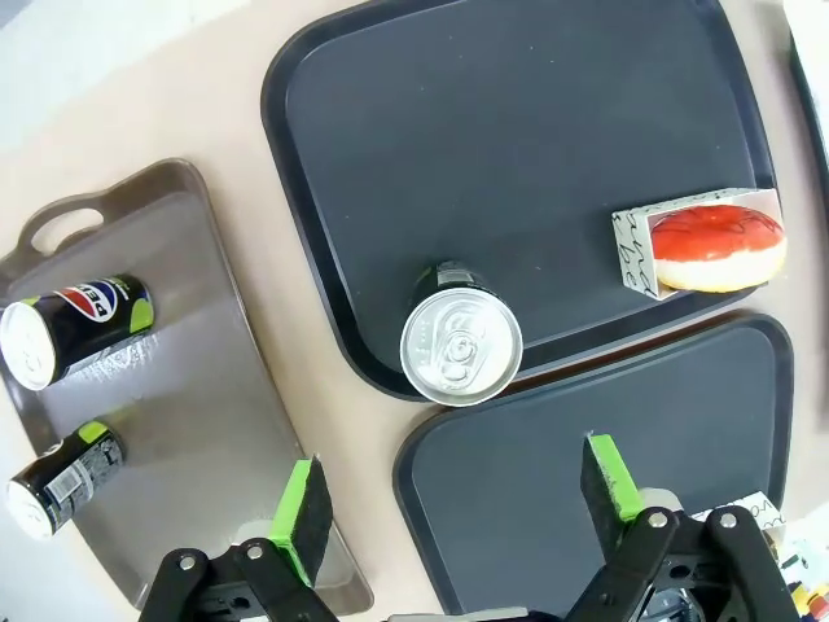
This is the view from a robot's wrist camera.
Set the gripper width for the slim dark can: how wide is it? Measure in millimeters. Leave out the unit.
52
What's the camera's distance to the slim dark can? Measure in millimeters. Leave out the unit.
193
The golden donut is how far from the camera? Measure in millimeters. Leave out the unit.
210
